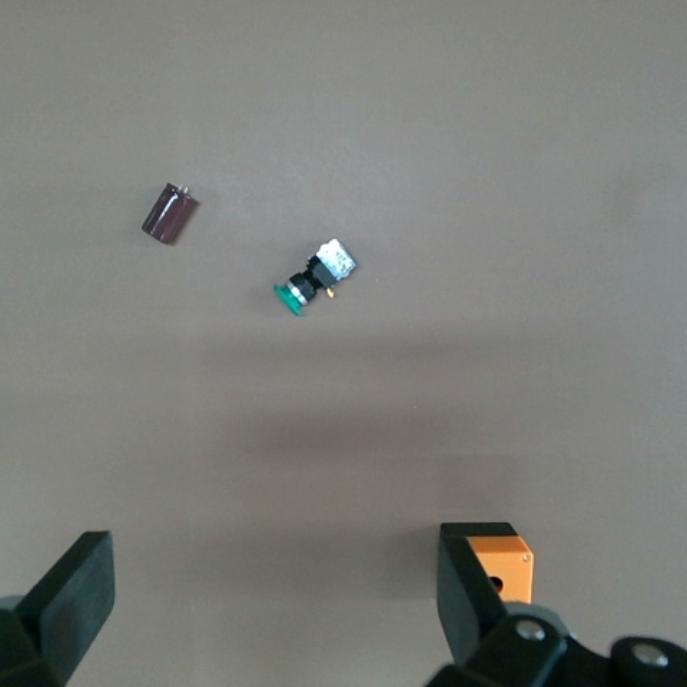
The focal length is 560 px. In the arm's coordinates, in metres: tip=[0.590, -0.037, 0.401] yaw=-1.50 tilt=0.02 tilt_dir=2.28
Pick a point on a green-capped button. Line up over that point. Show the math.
Green-capped button: pixel (314, 279)
Going straight down, the gripper lands at: (308, 354)
Gap right in the picture ≈ 0.007 m
Gap up in the picture ≈ 0.076 m
Picture right, in the arm's axes = (cos(yaw), sin(yaw)) = (cos(-1.50), sin(-1.50)) = (0.071, -0.997)
Picture up, in the arm's axes = (-sin(yaw), cos(yaw)) = (0.997, 0.071)
Move = gap right · picture right + gap up · picture up = 0.007 · (0.071, -0.997) + 0.076 · (0.997, 0.071) = (0.076, -0.002) m
New position = tip + move = (0.590, -0.037) + (0.076, -0.002) = (0.666, -0.039) m
Distance to move = √(0.076² + (-0.002)²) = 0.076 m
Lined up already (within 0.02 m)? 0.076 ≥ 0.02, so no
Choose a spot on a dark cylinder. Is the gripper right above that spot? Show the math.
Dark cylinder: pixel (169, 213)
Going straight down, the gripper lands at: (308, 354)
Gap right in the picture ≈ -0.128 m
Gap up in the picture ≈ 0.139 m
Picture right, in the arm's axes = (cos(yaw), sin(yaw)) = (cos(-1.50), sin(-1.50)) = (0.071, -0.997)
Picture up, in the arm's axes = (-sin(yaw), cos(yaw)) = (0.997, 0.071)
Move = gap right · picture right + gap up · picture up = -0.128 · (0.071, -0.997) + 0.139 · (0.997, 0.071) = (0.129, 0.137) m
New position = tip + move = (0.590, -0.037) + (0.129, 0.137) = (0.719, 0.100) m
Distance to move = √(0.129² + 0.137²) = 0.188 m
Lined up (within 0.02 m)? 0.188 ≥ 0.02, so no
